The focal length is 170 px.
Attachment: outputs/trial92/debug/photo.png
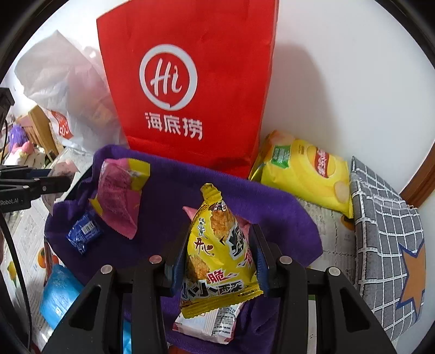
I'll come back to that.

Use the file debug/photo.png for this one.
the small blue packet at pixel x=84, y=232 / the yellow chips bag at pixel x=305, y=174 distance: 32.7 cm.
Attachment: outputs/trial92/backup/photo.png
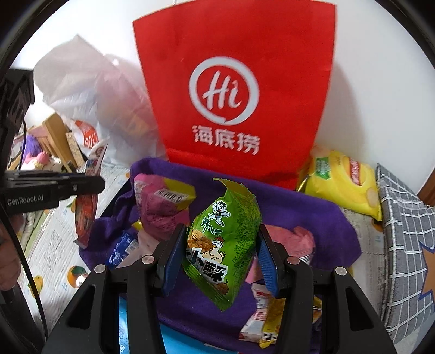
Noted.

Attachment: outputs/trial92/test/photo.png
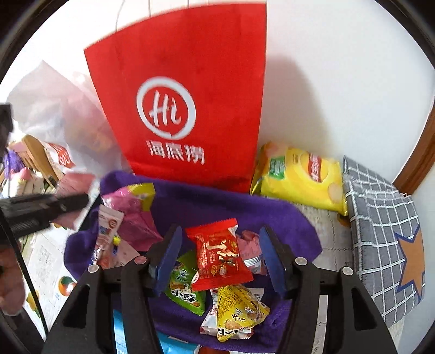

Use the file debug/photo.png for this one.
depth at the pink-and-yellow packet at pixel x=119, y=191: 17.8 cm.
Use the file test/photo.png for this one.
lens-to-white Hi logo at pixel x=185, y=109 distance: 16.9 cm.
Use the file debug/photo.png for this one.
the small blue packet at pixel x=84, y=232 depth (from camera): 17.0 cm.
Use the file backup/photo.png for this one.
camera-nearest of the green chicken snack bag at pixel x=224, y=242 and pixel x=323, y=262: The green chicken snack bag at pixel x=224, y=242.
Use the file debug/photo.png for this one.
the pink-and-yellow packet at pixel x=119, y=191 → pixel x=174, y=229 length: 8.5 cm.
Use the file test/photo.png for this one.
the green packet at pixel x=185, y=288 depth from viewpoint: 16.1 cm.
